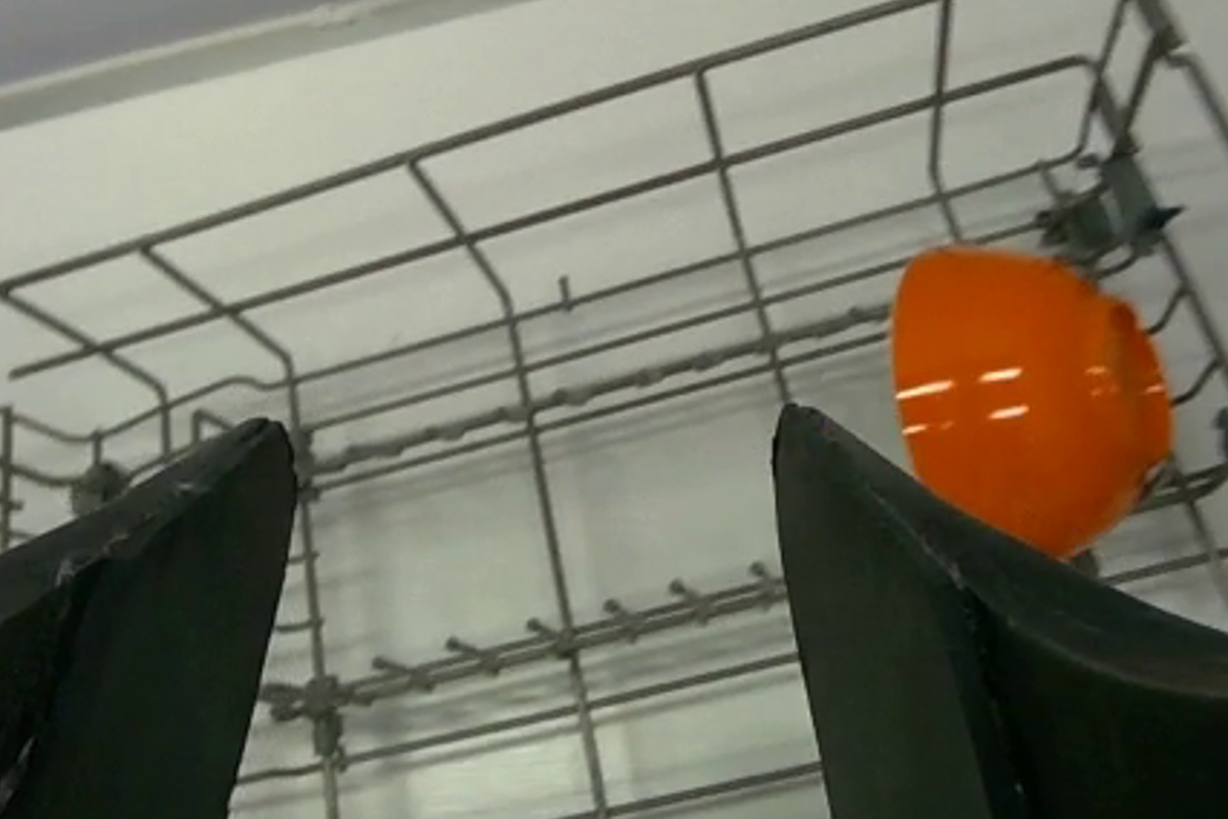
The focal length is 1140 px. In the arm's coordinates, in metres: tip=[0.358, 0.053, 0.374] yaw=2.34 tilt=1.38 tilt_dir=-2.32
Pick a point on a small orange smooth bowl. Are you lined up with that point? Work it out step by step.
Small orange smooth bowl: pixel (1030, 393)
Where the gripper would land if lowered straight down: (808, 740)
Gap right in the image ≈ 0.088 m
Gap up in the image ≈ 0.078 m
Image right, in the arm's axes = (cos(yaw), sin(yaw)) = (cos(2.34), sin(2.34)) = (-0.696, 0.718)
Image up, in the arm's axes = (-sin(yaw), cos(yaw)) = (-0.718, -0.696)
Move = gap right · image right + gap up · image up = 0.088 · (-0.696, 0.718) + 0.078 · (-0.718, -0.696) = (-0.117, 0.009) m
Goal = tip + move = (0.358, 0.053) + (-0.117, 0.009) = (0.241, 0.062) m
Length of the move = √((-0.117)² + 0.009²) = 0.117 m
Lined up (within 0.02 m)? 0.117 ≥ 0.02, so no
